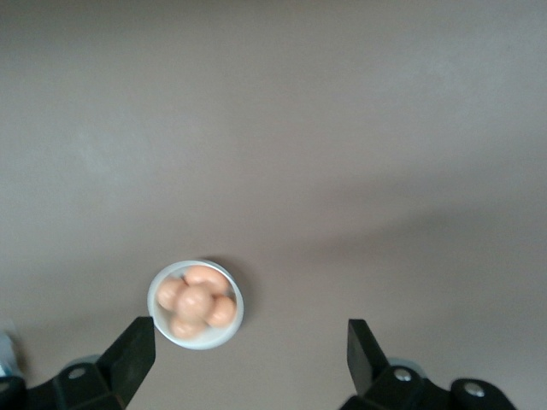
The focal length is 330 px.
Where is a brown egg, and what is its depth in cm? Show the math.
Position in the image: (198, 273)
Opposite edges: (186, 270), (228, 287)
Apparent size = sqrt((228 - 186)**2 + (287 - 270)**2) = 45 px
Real size ~ 5.9 cm
Distance = focal length * real size / apparent size = 330 * 5.9 / 45 = 43.3 cm
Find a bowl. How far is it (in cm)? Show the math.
Position in the image: (214, 336)
Opposite edges: (148, 304), (243, 304)
Apparent size = 243 - 148 = 95 px
Real size ~ 12.3 cm
Distance = focal length * real size / apparent size = 330 * 12.3 / 95 = 42.7 cm
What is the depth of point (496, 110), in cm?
44.0
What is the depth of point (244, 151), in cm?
44.5
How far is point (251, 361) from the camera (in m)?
0.490
